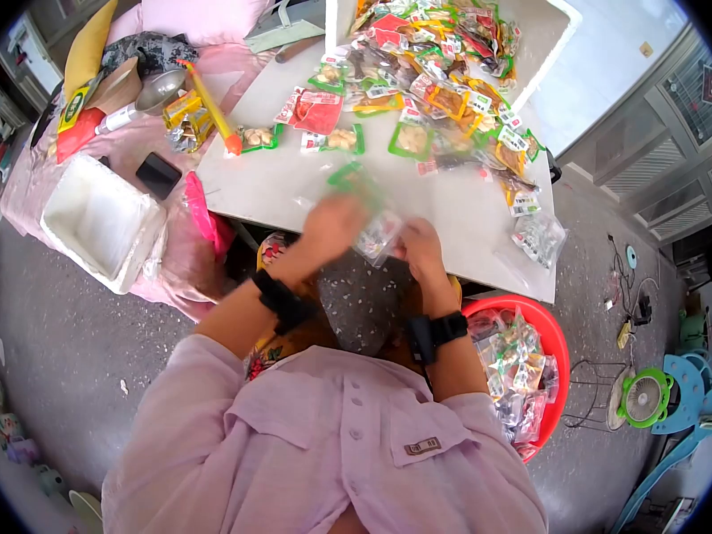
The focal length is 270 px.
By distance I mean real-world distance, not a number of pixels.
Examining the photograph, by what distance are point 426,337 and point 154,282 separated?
52.9 cm

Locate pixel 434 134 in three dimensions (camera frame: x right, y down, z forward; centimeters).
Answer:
(16.9, -28.4, 51.8)

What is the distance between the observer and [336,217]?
35.7 centimetres

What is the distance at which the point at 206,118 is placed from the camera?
514mm

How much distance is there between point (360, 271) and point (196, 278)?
54.9 cm

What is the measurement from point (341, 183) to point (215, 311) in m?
0.297

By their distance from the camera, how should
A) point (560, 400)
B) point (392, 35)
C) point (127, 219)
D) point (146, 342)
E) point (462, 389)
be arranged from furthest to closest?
point (146, 342), point (560, 400), point (392, 35), point (127, 219), point (462, 389)

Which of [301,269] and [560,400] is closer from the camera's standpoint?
[301,269]

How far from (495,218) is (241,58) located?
2.850 ft

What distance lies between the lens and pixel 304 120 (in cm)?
49.7

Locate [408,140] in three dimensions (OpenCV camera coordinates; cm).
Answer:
(10.9, -26.0, 51.4)

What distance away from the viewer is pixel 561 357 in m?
0.742

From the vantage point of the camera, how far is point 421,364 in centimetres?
36.2

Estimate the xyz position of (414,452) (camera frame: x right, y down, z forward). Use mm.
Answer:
(55, 172, 206)

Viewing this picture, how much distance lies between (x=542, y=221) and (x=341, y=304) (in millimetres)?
656

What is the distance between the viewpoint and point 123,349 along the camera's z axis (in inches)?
31.07

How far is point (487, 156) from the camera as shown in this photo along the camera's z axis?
501 mm

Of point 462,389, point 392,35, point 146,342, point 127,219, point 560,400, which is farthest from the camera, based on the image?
point 146,342

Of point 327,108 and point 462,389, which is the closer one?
point 462,389

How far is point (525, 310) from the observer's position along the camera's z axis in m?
0.792

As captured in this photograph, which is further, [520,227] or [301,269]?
[520,227]

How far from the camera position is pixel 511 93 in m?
0.534

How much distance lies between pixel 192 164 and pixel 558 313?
57.99 inches
